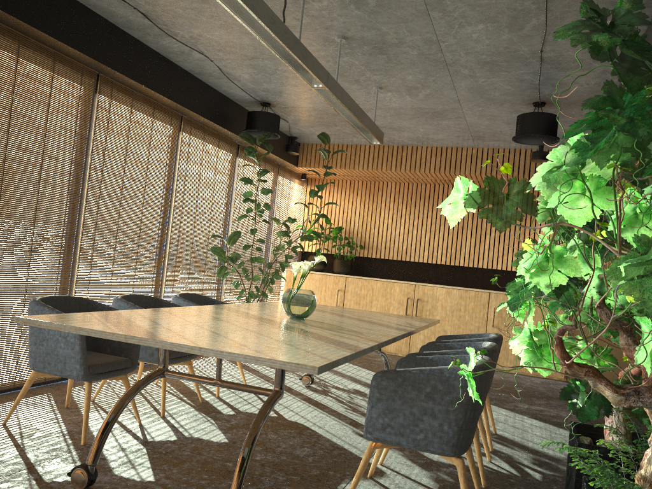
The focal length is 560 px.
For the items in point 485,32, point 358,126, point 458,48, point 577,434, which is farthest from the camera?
point 358,126

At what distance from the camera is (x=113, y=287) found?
19.9ft

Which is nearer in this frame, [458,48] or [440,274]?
[458,48]

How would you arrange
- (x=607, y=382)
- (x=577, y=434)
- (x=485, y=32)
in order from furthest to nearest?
1. (x=485, y=32)
2. (x=577, y=434)
3. (x=607, y=382)

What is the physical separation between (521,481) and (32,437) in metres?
3.44

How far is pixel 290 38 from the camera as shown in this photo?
157 inches

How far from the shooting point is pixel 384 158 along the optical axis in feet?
30.8

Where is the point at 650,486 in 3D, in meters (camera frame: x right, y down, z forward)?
(0.77, 0.57, 1.34)

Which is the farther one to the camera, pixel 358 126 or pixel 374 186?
pixel 374 186

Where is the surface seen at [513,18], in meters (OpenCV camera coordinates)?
(1.49, -1.80, 4.48)

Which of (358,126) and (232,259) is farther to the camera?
(232,259)

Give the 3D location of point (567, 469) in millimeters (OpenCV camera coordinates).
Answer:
(906, 844, 2117)

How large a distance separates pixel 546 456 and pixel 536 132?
134 inches

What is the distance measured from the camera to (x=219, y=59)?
20.1 ft

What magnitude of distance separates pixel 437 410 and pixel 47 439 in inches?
106

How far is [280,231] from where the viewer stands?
8742 mm

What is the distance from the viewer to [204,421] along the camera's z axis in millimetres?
4699

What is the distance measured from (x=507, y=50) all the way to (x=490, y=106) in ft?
5.58

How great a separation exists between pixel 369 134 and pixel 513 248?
4786 millimetres

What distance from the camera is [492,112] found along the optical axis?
6998 mm

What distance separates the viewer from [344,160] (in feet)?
31.5

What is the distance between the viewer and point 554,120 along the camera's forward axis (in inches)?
248

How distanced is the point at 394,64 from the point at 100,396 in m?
4.26
